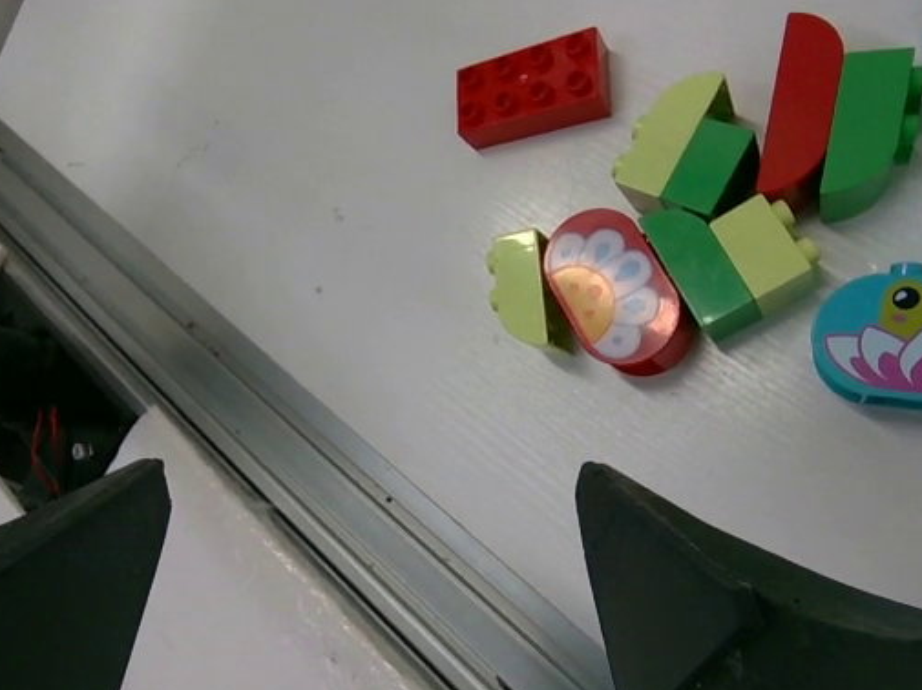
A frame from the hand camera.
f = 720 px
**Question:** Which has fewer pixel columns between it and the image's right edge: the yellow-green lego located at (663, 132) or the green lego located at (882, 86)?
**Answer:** the green lego

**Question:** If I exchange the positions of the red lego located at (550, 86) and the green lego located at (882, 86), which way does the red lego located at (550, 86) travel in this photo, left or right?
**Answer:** right

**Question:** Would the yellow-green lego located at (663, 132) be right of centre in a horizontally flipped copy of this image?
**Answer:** no

